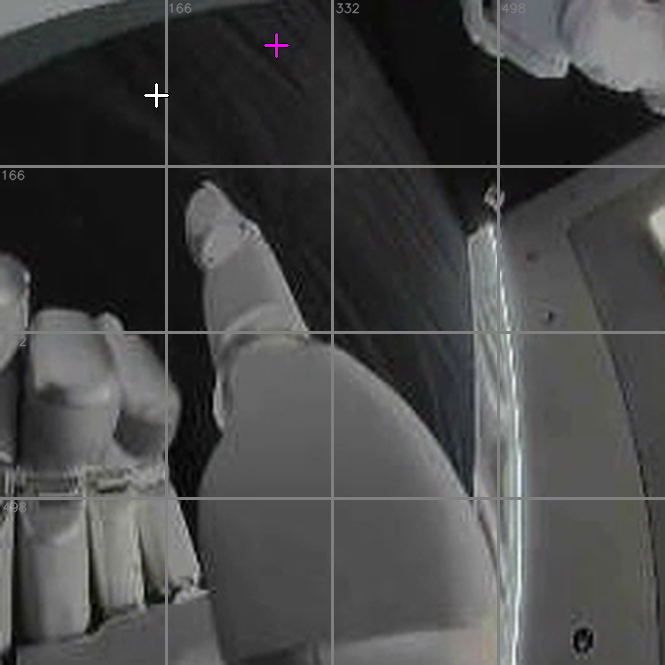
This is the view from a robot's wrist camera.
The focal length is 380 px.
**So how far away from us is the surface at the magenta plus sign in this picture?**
52.9 inches

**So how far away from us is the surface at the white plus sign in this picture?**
29.4 inches

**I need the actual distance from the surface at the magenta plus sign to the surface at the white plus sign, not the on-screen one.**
30.7 inches

